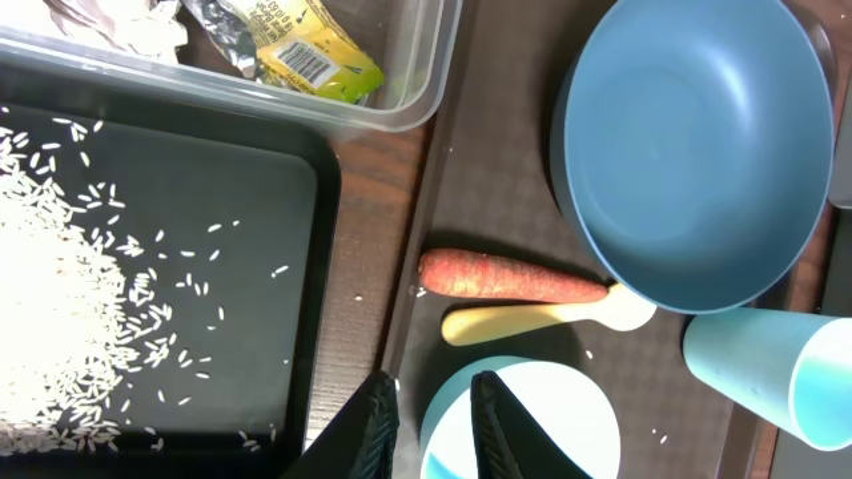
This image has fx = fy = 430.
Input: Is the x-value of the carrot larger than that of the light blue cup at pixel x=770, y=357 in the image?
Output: No
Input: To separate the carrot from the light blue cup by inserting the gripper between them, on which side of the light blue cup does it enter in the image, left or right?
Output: Left
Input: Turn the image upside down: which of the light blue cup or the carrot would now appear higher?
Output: The light blue cup
